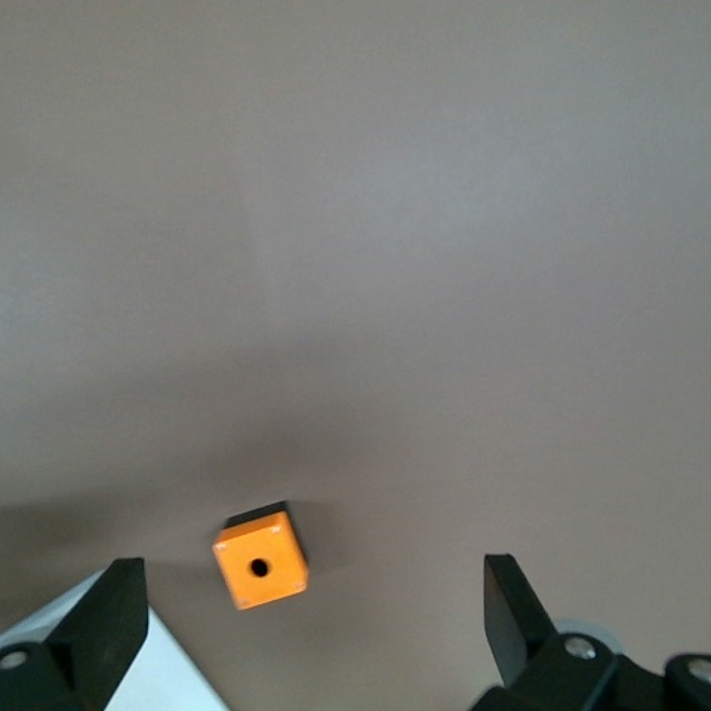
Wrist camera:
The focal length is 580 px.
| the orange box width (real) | 0.084 m |
